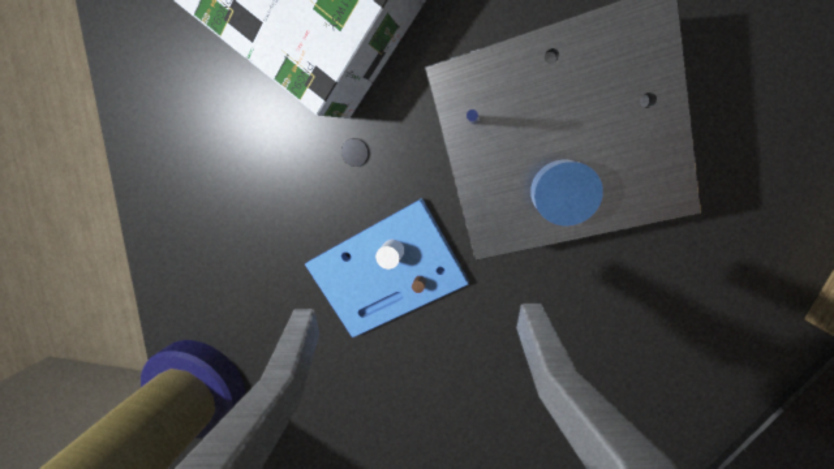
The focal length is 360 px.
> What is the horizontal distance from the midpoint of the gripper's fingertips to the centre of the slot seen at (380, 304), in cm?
Roughly 8.3 cm.
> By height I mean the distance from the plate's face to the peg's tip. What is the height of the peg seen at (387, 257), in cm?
Roughly 1.7 cm.
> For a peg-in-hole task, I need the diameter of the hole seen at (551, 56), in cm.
Roughly 0.6 cm.
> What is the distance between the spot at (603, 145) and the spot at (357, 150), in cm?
Roughly 15.1 cm.
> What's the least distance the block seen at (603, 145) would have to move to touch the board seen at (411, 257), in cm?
Roughly 2.2 cm.
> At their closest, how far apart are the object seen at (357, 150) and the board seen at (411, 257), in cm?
Roughly 4.0 cm.
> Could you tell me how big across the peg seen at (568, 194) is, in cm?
Roughly 2.9 cm.
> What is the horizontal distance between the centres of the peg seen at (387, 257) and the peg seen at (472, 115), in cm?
Roughly 10.1 cm.
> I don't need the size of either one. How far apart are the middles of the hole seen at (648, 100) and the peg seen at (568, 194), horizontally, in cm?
Roughly 5.2 cm.
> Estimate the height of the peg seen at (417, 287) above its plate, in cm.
Roughly 1.0 cm.
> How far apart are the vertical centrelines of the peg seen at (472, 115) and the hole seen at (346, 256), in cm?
Roughly 12.9 cm.
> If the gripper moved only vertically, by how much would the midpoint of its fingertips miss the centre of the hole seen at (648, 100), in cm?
Roughly 11.5 cm.
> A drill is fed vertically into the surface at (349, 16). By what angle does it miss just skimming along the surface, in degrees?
Roughly 90 degrees.
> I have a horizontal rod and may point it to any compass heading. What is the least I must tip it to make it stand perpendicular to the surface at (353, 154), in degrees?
Roughly 90 degrees.
